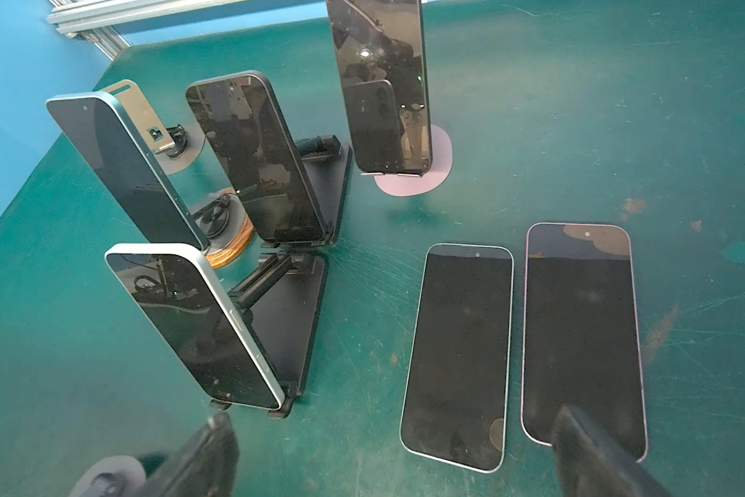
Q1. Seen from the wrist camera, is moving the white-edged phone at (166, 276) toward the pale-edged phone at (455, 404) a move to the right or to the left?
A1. Right

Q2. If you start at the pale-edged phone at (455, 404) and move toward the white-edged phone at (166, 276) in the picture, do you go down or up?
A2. Up

